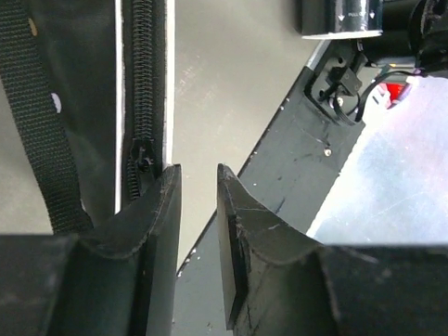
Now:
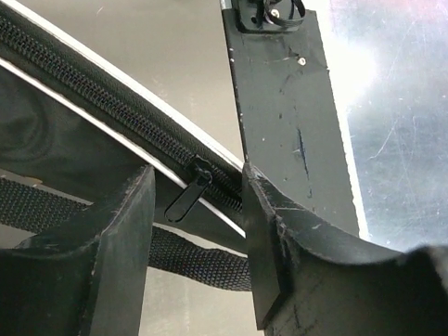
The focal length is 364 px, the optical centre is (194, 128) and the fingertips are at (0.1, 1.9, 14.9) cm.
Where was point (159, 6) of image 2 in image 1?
[266, 25]
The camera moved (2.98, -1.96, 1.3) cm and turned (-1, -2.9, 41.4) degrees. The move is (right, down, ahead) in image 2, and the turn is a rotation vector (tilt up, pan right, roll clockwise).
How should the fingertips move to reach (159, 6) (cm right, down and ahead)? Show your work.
In image 1: (266, 25)
Lens distortion: small
Corrected for the turn = (266, 25) rotated by (1, 2.9, -41.4) degrees = (194, -11)
Parallax in x = 194 - 159 = 35 px
Pixels from centre = 194 - 194 = 0 px
Depth = (focal length * move right - pixels from centre * move ahead) / parallax = (364 * 2.98 - 0 * 1.3) / 35 = (1084.72 - 0) / 35 = 1084.72 / 35 = 31.0 cm
Right of the camera = (x - centre x) * depth / focal length = (159 - 194) * 31.0 / 364 = -3.0 cm
Down from the camera = (y - centre y) * depth / focal length = (6 - 128) * 31.0 / 364 = -10.4 cm
From the fingertips = (right, down, depth) - fingertips = (-3.0, -10.4, 31.0) - (0.1, 1.9, 14.9) = (-3.1, -12.3, 16.1) cm
Between the fingers? no
